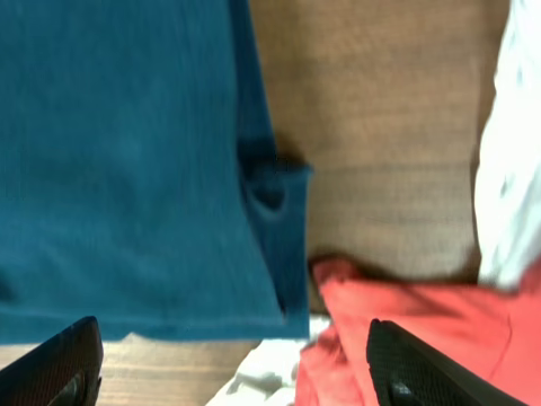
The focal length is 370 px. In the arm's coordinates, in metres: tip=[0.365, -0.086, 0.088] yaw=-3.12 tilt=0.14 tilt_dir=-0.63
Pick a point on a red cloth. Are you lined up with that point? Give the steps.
Red cloth: pixel (524, 337)
Spot straight below the gripper: (264, 212)
Error right in the picture ≈ 0.124 m
Error up in the picture ≈ -0.051 m
Picture right, in the arm's axes = (cos(yaw), sin(yaw)) = (cos(-3.12), sin(-3.12)) = (-1.000, -0.022)
Picture up, in the arm's axes = (-sin(yaw), cos(yaw)) = (0.022, -1.000)
Move = error right × picture right + error up × picture up = 0.124 × (-1.000, -0.022) + (-0.051) × (0.022, -1.000) = (-0.125, 0.048) m
Goal = tip + move = (0.365, -0.086) + (-0.125, 0.048) = (0.240, -0.038) m
Distance to move = √((-0.125)² + 0.048²) = 0.134 m
Lined up (within 0.02 m)? 0.134 ≥ 0.02, so no
